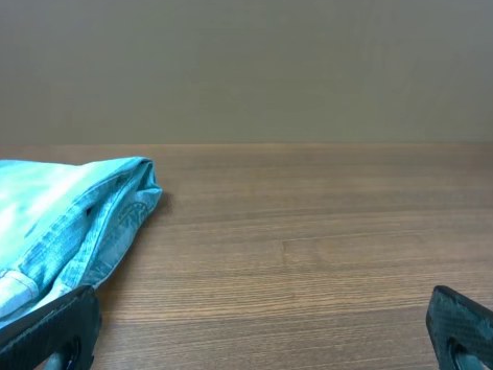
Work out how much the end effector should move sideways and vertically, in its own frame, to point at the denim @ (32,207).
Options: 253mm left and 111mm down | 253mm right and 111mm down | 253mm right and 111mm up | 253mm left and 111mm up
253mm left and 111mm down
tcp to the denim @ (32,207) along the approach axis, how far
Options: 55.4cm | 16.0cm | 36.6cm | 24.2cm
24.2cm
